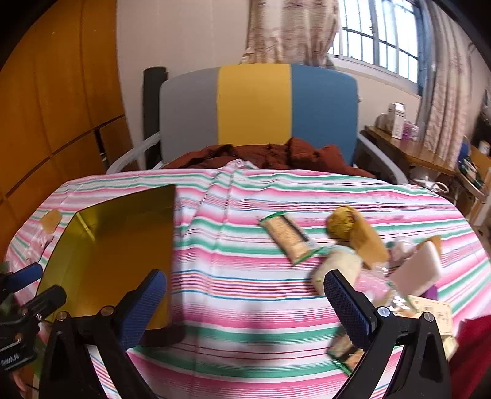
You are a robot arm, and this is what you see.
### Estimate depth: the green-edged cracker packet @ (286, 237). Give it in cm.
28.4 cm

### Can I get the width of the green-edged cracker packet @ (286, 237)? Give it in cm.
4.7 cm

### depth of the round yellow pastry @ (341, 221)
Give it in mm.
282 mm

